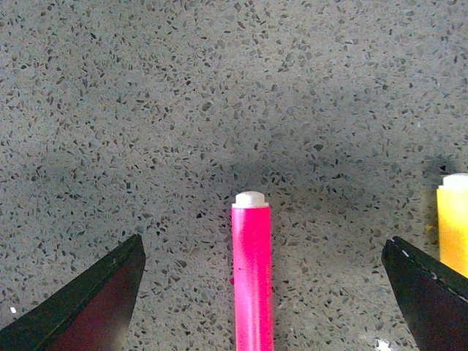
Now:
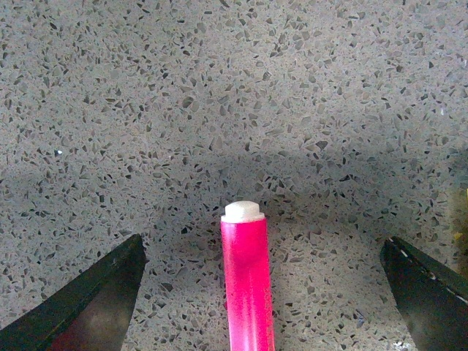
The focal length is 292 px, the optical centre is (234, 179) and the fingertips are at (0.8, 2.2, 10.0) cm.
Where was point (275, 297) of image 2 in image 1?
[274, 275]
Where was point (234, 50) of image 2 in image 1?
[248, 65]
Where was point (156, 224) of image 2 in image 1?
[174, 209]
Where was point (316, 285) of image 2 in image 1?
[310, 266]
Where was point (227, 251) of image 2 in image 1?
[235, 233]
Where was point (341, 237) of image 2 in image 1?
[331, 226]
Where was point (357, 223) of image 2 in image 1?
[345, 214]
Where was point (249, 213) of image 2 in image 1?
[256, 202]
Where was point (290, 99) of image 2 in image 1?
[293, 108]
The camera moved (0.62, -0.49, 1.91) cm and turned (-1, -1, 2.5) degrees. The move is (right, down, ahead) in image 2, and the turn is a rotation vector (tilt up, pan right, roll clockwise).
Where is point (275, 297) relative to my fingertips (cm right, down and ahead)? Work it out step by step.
Same point in image 1: (274, 275)
Lens distortion: small
Corrected for the turn = (274, 275) rotated by (1, 1, -2.5) degrees = (283, 268)
Disparity in y = 268 − 297 = -29 px
Pixels from centre = 268 − 179 = 89 px
Depth = (focal length × move down − pixels from centre × move ahead) / disparity = (292 × (-0.49) − 89 × 1.91) / (-29) = (-143.08 − 169.99) / (-29) = -313.07 / (-29) = 10.8 cm
Right of the camera = (x − centre x) × depth / focal length = (275 − 234) × 10.8 / 292 = 1.5 cm
Down from the camera = (y − centre y) × depth / focal length = (297 − 179) × 10.8 / 292 = 4.4 cm
Offset = (right, down, depth) − fingertips = (1.5, 4.4, 10.8) − (0.8, 2.2, 10.0) = (0.7, 2.2, 0.8) cm
Would the fingertips close on that exact spot? no
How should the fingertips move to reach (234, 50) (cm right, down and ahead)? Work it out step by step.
Same point in image 1: (248, 65)
Lens distortion: small
Corrected for the turn = (248, 65) rotated by (1, 1, -2.5) degrees = (248, 58)
Disparity in x = 248 − 234 = 14 px
Pixels from centre = 248 − 234 = 14 px
Depth = (focal length × move right − pixels from centre × move ahead) / disparity = (292 × 0.62 − 14 × 1.91) / 14 = (181.04 − 26.74) / 14 = 154.3 / 14 = 11.0 cm
Right of the camera = (x − centre x) × depth / focal length = (234 − 234) × 11.0 / 292 = 0.0 cm
Down from the camera = (y − centre y) × depth / focal length = (50 − 179) × 11.0 / 292 = -4.9 cm
Offset = (right, down, depth) − fingertips = (0.0, -4.9, 11.0) − (0.8, 2.2, 10.0) = (-0.8, -7.1, 1.0) cm
Would the fingertips close on that exact spot? no
